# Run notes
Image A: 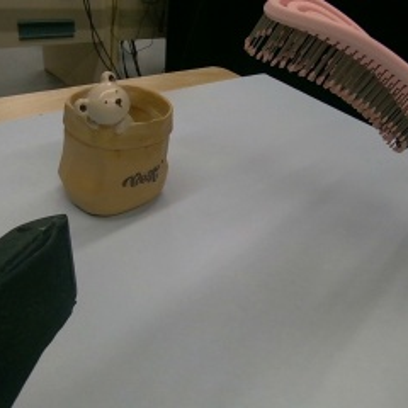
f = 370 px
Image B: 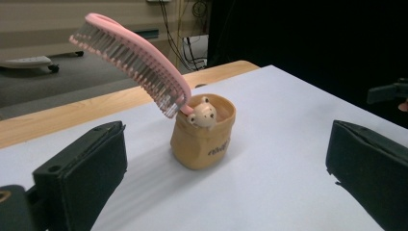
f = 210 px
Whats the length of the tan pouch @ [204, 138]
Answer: 106mm
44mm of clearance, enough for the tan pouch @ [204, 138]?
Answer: no
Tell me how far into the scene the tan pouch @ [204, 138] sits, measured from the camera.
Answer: 251mm
